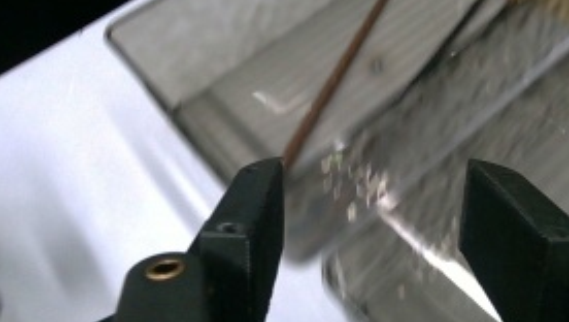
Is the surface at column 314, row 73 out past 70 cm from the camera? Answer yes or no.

No.

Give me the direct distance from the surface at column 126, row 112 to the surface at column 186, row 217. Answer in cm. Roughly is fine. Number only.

11

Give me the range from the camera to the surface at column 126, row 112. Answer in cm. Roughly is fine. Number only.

33

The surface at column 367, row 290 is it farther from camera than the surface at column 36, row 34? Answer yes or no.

No.

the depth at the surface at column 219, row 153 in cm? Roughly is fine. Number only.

29

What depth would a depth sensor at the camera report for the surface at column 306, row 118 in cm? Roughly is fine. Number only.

28

